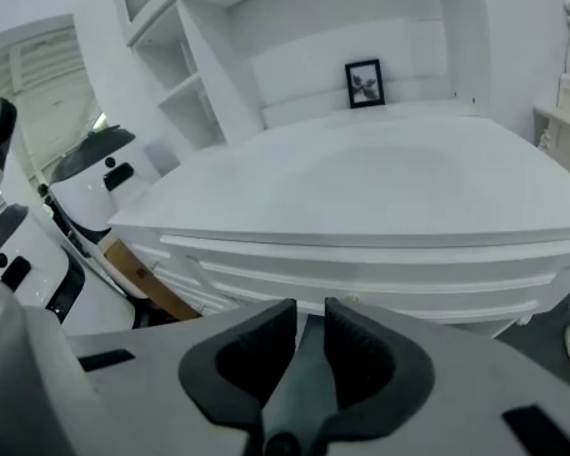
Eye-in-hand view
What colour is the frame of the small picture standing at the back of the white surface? Black
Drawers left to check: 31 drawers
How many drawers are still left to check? There are 31 drawers left to check.
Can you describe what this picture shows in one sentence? A robot gripper's dark fingers point toward a large white piece of furniture with a wide flat top, with a small framed picture at the back and white machines with dark tops on the left.
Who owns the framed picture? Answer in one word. Unknown
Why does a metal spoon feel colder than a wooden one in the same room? Metal conducts heat away from your hand faster than wood does.
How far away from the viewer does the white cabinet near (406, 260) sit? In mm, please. 144
